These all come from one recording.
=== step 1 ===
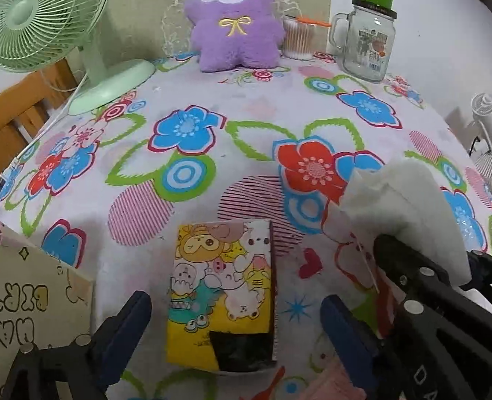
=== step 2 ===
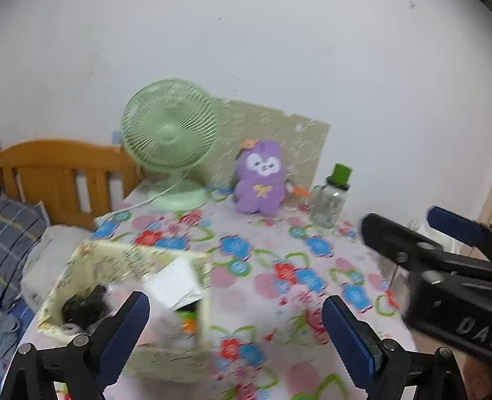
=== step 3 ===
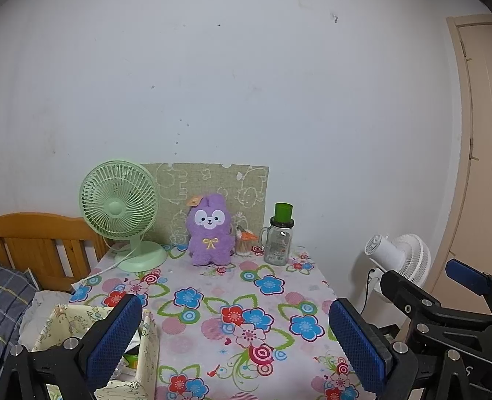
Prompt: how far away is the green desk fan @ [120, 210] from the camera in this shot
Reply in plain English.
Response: The camera is 49.4 centimetres from the green desk fan @ [120, 210].

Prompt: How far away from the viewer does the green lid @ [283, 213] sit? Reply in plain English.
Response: The depth is 66.2 centimetres.

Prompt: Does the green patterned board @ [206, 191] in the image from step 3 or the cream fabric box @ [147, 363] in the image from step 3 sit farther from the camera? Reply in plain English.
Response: The green patterned board is the more distant one.

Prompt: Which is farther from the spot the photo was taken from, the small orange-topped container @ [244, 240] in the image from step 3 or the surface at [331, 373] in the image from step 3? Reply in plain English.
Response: I think the small orange-topped container @ [244, 240] in the image from step 3.

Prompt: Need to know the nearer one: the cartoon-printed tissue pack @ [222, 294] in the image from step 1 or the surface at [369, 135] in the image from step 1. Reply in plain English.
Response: The closer one is the cartoon-printed tissue pack @ [222, 294] in the image from step 1.

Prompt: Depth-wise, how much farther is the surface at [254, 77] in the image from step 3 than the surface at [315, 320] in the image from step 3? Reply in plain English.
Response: The gap is 21.5 centimetres.

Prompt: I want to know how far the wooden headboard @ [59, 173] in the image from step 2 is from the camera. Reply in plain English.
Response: 66.7 centimetres or so.

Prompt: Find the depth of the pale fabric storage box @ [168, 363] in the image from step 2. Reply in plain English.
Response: The pale fabric storage box @ [168, 363] in the image from step 2 sits about 17.5 centimetres away.

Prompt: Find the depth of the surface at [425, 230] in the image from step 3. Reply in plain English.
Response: Maybe 94.3 centimetres.

